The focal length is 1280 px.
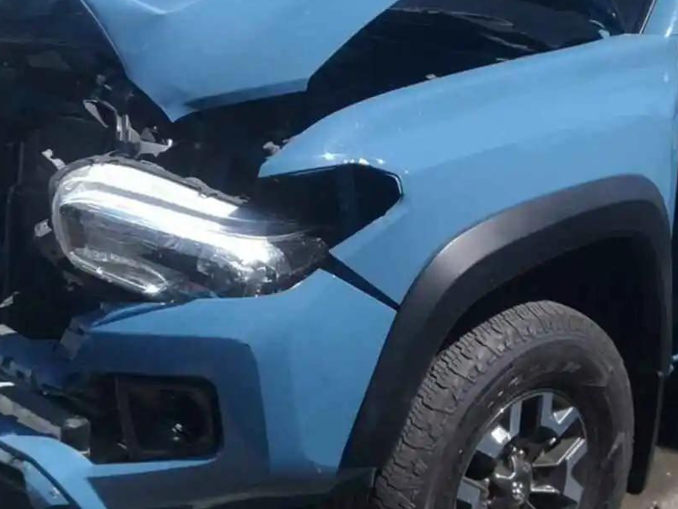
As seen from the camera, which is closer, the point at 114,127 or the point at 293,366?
the point at 293,366

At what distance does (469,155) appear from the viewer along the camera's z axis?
269cm

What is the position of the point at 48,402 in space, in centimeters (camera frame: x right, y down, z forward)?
(-62, 32, 279)

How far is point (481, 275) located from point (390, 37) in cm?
99

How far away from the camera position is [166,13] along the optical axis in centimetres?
288

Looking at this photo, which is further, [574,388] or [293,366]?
[574,388]

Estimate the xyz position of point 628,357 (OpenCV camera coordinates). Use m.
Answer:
(0.76, 0.27, 3.30)

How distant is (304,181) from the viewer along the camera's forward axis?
8.61 feet

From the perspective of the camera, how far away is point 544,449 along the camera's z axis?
306 cm

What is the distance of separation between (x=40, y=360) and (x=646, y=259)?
146 cm

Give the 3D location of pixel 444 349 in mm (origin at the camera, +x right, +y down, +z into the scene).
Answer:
(233, 207, 2782)

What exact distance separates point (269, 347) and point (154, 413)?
0.31m

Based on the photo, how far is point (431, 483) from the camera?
2.72 metres

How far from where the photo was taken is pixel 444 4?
3.53 metres

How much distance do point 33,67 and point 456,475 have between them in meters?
1.53

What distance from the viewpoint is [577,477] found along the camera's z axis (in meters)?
3.12

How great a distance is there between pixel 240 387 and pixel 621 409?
3.71 ft

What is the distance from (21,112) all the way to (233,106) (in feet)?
2.58

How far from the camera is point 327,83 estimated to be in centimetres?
318

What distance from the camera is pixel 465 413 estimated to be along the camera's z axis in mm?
2734
